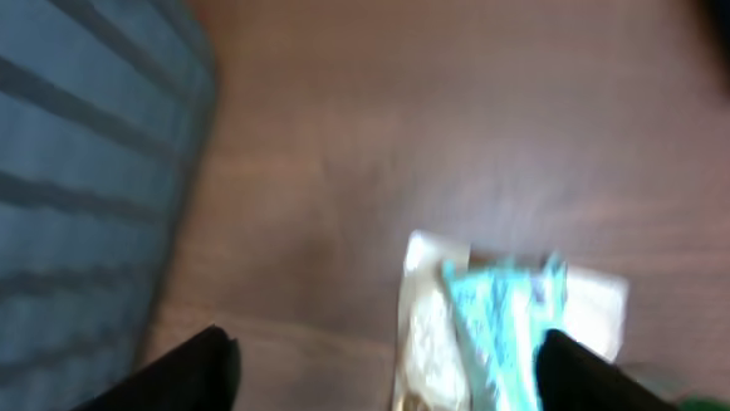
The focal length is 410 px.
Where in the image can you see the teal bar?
(508,319)

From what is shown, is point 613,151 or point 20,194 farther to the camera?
point 613,151

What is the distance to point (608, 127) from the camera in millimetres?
297

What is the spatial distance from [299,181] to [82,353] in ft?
0.550

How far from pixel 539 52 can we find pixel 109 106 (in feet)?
0.945

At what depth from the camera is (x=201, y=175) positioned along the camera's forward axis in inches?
12.55

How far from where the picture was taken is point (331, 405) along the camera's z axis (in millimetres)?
288

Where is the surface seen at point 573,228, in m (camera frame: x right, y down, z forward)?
(0.151, 0.016, 0.290)

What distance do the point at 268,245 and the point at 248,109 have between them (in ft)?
0.354

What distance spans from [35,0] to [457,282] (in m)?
0.244

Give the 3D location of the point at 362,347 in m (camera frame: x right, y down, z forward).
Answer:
(-0.002, 0.102, 0.292)

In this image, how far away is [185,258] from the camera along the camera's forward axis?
311mm

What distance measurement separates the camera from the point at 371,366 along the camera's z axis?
0.949 ft

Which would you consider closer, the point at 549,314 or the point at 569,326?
the point at 549,314

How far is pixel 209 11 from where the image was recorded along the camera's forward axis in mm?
338

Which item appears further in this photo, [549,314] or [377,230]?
[377,230]

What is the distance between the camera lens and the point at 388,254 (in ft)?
0.980

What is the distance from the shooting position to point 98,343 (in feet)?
0.738
